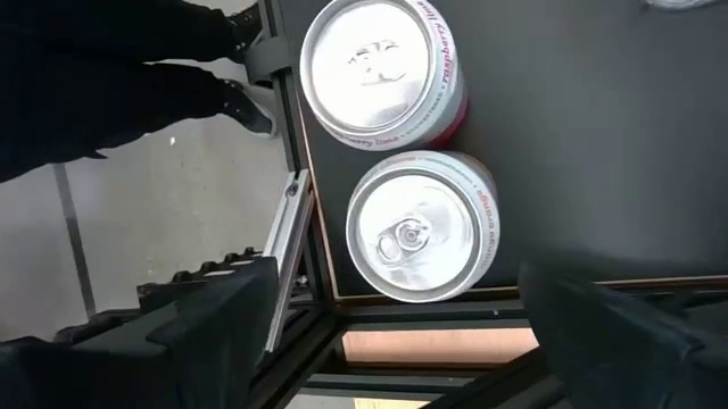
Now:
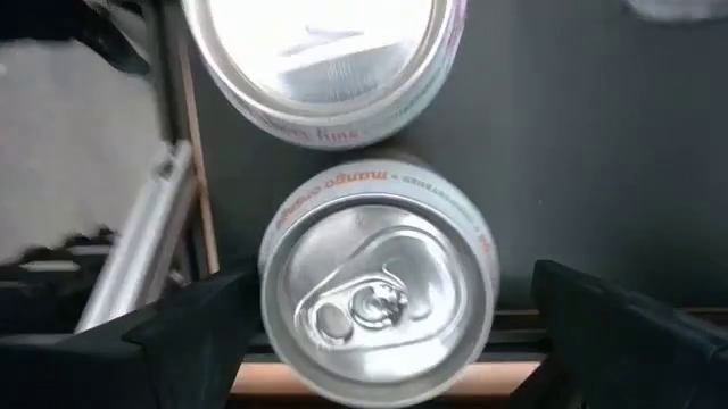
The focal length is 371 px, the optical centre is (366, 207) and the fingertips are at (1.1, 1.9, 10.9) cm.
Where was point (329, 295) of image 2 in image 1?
[383, 232]
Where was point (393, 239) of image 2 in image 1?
[420, 195]
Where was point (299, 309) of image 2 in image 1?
[368, 242]
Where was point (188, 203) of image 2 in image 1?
[308, 210]
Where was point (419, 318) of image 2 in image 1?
[441, 243]
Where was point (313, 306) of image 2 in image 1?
[375, 239]
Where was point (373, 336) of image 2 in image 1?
[413, 256]
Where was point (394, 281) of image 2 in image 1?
[421, 219]
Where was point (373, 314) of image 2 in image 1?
[412, 240]
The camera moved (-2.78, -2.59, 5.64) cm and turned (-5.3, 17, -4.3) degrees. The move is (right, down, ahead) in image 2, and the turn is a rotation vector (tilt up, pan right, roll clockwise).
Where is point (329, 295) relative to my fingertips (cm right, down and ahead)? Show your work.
Same point in image 1: (383, 232)
Lens distortion: small
Without the rotation = (383, 232) rotated by (5.3, -17, 4.3) degrees = (270, 195)
Shift in y = 195 - 295 = -100 px
Pixels from centre = 195 - 207 = -12 px
Depth = (focal length · move down - pixels from centre · move ahead) / shift = (371 · (-2.59) - (-12) · 5.64) / (-100) = (-960.89 - (-67.68)) / (-100) = -893.21 / (-100) = 8.9 cm
Right of the camera = (x - centre x) · depth / focal length = (329 - 366) · 8.9 / 371 = -0.9 cm
Down from the camera = (y - centre y) · depth / focal length = (295 - 207) · 8.9 / 371 = 2.1 cm
From the fingertips = (right, down, depth) - fingertips = (-0.9, 2.1, 8.9) - (1.1, 1.9, 10.9) = (-2.0, 0.2, -2.0) cm
Would the fingertips close on that exact spot? yes
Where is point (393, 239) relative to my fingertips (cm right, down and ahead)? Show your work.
Same point in image 1: (420, 195)
Lens distortion: small
Without the rotation = (420, 195) rotated by (5.3, -17, 4.3) degrees = (311, 160)
Shift in x = 311 - 393 = -82 px
Pixels from centre = 311 - 366 = -55 px
Depth = (focal length · move right - pixels from centre · move ahead) / shift = (371 · (-2.78) - (-55) · 5.64) / (-82) = (-1031.38 - (-310.2)) / (-82) = -721.18 / (-82) = 8.8 cm
Right of the camera = (x - centre x) · depth / focal length = (393 - 366) · 8.8 / 371 = 0.6 cm
Down from the camera = (y - centre y) · depth / focal length = (239 - 207) · 8.8 / 371 = 0.8 cm
From the fingertips = (right, down, depth) - fingertips = (0.6, 0.8, 8.8) - (1.1, 1.9, 10.9) = (-0.5, -1.1, -2.1) cm
Would the fingertips close on that exact spot? maybe
